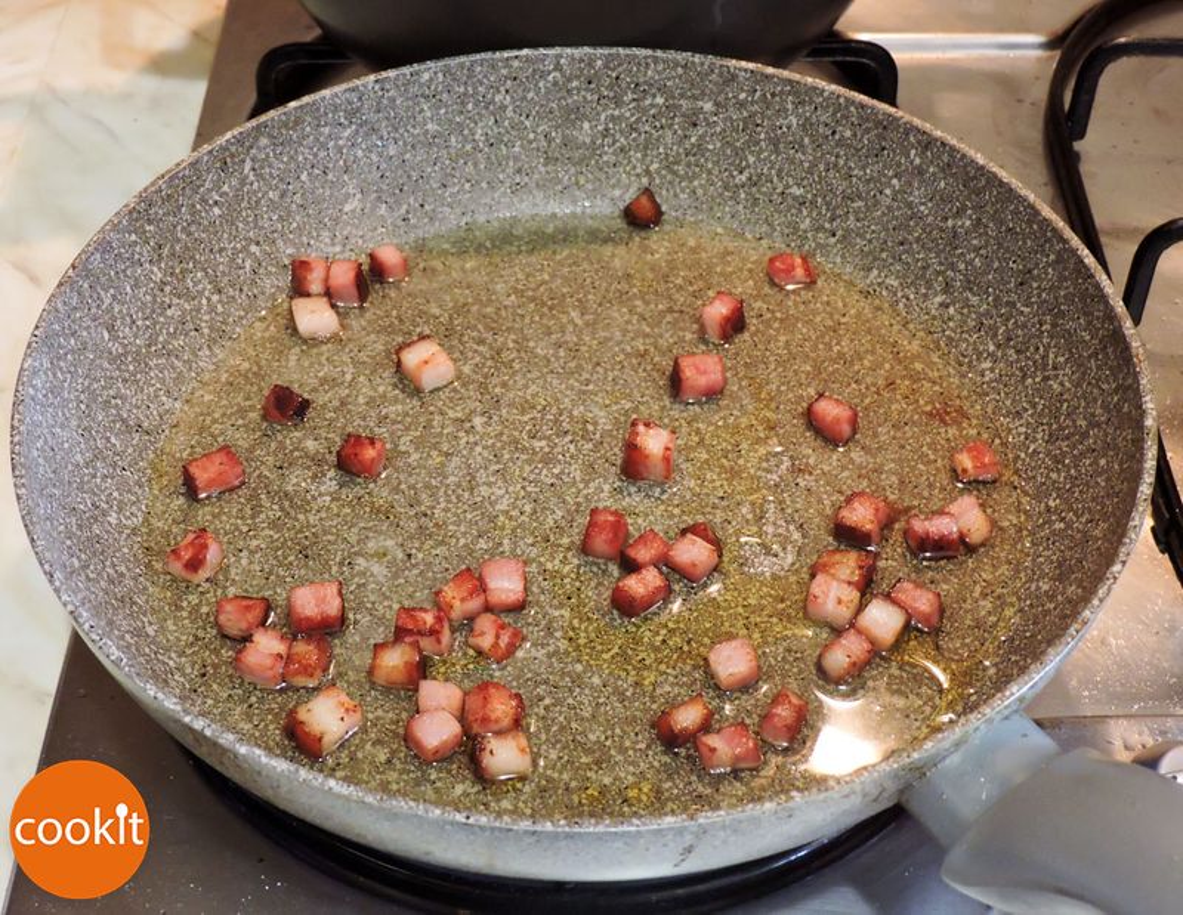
Query: How wide should I open the fingers to get around the pancetta cube at (323, 722)?
Result: About 0.5 inches.
Query: What is the maximum extent of the pan rim?
Result: About 9.3 inches.
Query: What's the as-the-crow-flies distance from the pancetta cube at (323, 722) to the pan rim at (481, 819)?
Result: About 2.7 inches.
